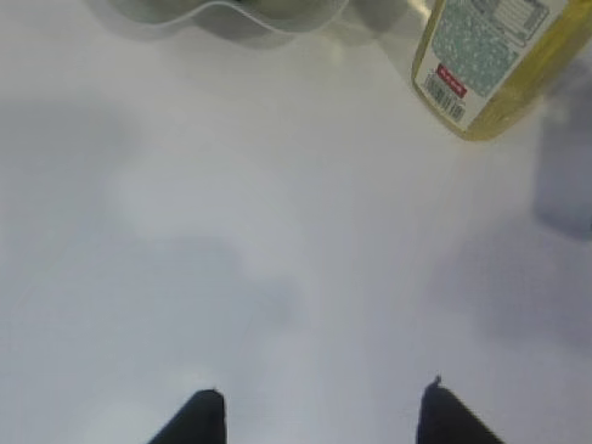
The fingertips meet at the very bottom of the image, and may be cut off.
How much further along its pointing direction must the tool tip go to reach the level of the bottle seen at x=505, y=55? 150 millimetres
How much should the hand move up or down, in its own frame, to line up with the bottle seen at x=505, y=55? 67 millimetres up
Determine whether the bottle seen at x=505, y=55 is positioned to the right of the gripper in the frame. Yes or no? yes
